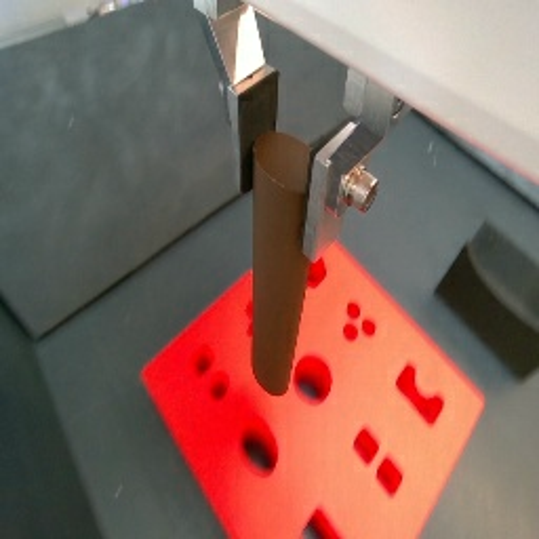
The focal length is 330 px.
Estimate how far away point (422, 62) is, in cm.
6.3
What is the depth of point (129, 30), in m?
0.373
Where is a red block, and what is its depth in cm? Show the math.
Location: (373, 422)
Endpoints: (215, 510), (415, 326)
Apparent span = √((415 − 215)² + (510 − 326)²) = 272 px
True span ≈ 23.2 cm
Depth = focal length × true span ÷ apparent span = 330 × 23.2 ÷ 272 = 28.1 cm
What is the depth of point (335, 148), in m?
0.116
